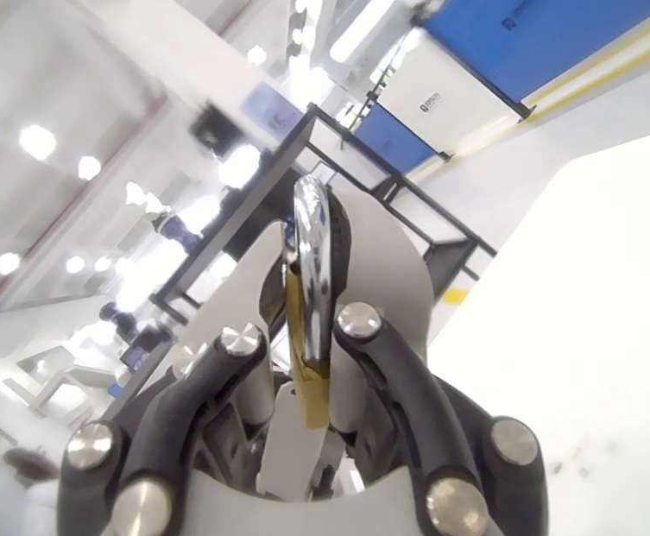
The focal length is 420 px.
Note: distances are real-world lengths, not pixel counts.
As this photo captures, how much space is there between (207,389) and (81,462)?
0.077 ft

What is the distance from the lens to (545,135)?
8.609ft

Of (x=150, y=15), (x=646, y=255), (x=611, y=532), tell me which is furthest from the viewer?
(x=150, y=15)

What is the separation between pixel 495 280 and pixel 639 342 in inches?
11.16

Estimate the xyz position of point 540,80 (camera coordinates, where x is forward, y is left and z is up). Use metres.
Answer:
(2.868, -1.549, 1.337)

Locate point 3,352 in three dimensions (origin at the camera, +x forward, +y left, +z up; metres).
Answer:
(4.708, 3.735, -0.993)

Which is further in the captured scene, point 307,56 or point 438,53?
point 307,56

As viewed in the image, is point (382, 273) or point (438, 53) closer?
point (382, 273)

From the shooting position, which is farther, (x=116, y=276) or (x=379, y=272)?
(x=116, y=276)

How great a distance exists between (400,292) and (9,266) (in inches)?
225.55

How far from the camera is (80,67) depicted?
341.9 centimetres

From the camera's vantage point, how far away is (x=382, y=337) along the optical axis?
0.088 metres

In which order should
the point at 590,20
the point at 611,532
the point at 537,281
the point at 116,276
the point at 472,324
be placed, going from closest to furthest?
the point at 611,532
the point at 537,281
the point at 472,324
the point at 590,20
the point at 116,276

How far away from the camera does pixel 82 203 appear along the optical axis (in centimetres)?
474.7

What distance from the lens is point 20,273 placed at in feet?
15.407

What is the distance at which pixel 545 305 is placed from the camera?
48.0 cm

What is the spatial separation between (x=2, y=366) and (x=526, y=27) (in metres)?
6.581

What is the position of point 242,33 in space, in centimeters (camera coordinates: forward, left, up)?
(458.8, 96.0, 273.2)

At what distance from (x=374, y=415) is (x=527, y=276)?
528 mm

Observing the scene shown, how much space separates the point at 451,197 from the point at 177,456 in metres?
3.857

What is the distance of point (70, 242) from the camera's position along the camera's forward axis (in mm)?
5023

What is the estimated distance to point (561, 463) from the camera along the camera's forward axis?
331 mm

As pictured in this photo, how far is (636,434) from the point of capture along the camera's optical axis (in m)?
0.293
